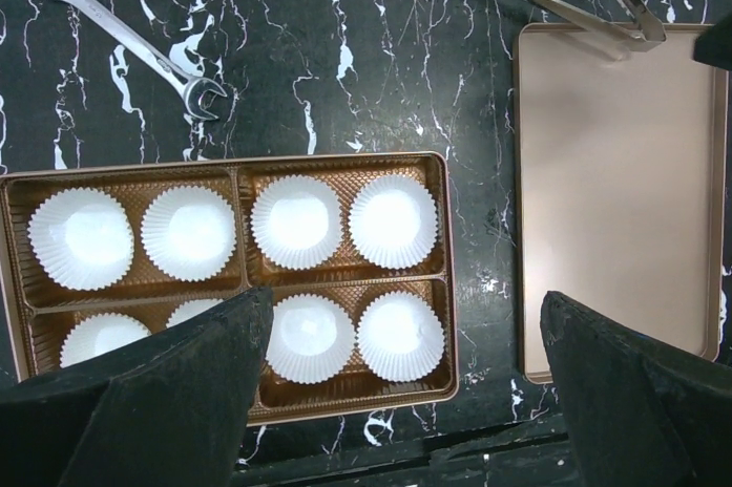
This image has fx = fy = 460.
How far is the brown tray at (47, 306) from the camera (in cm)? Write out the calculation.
Physical span ≈ 32.2 cm
Edge pixels: (5, 306), (453, 279)
Span in pixels = sqrt((453 - 5)^2 + (306 - 279)^2) = 449 px
Distance = focal length * physical span / span in pixels = 460 * 32.2 / 449 = 33.0 cm
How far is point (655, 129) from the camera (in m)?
0.423
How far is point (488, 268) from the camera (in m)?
0.416
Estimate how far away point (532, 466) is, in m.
0.448
